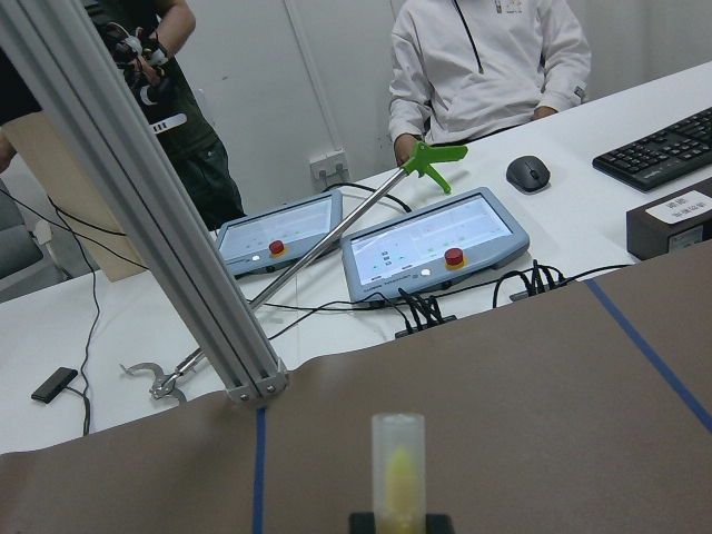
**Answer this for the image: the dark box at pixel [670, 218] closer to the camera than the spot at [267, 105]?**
Yes.

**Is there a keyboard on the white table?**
Yes, a black keyboard is on the white table.

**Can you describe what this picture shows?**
A brown surface lies in front of a white table holding two tablet-like controllers with red buttons, a grabber tool with a green handle and some computer gear, with two people partly visible behind.

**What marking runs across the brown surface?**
Straight blue lines

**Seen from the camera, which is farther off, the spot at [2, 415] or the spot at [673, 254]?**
spot at [2, 415]

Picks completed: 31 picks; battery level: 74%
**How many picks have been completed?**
31 picks have been completed.

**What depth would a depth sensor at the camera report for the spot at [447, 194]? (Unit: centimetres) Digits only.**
105.8

